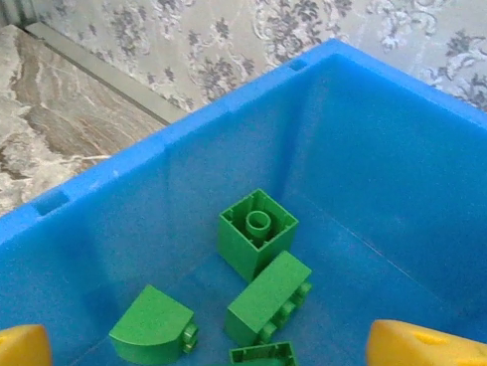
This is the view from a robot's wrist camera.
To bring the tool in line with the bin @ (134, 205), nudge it left.
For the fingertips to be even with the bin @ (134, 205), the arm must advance 79 millimetres.
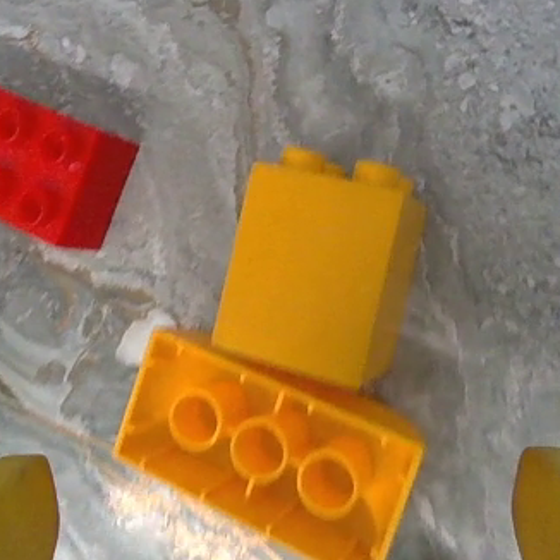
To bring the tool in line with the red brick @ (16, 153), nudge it left.
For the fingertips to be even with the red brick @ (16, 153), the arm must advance 95 millimetres.
